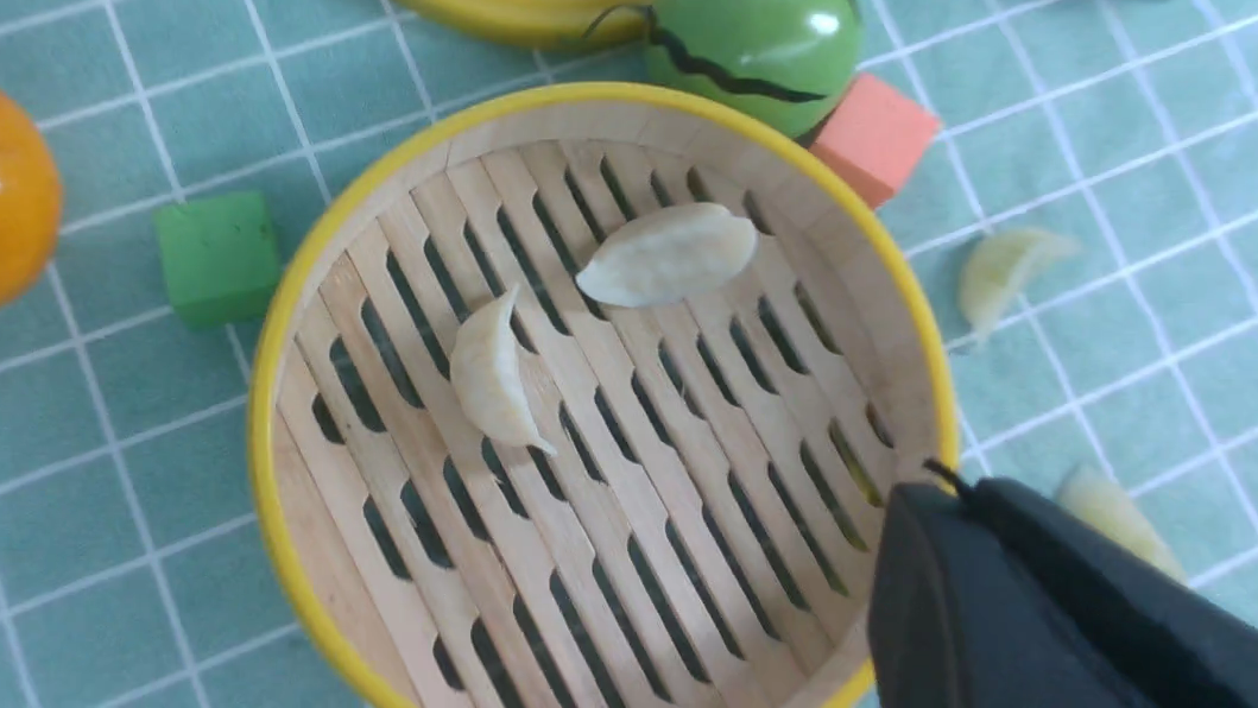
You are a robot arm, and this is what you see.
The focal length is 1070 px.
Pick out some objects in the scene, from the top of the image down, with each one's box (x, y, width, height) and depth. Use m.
- red block: [810, 74, 132, 134], 0.399 m
- round bamboo steamer basket: [249, 83, 708, 625], 0.357 m
- green cube block: [154, 191, 128, 137], 0.350 m
- white dumpling: [576, 203, 183, 105], 0.365 m
- white dumpling: [450, 285, 106, 171], 0.345 m

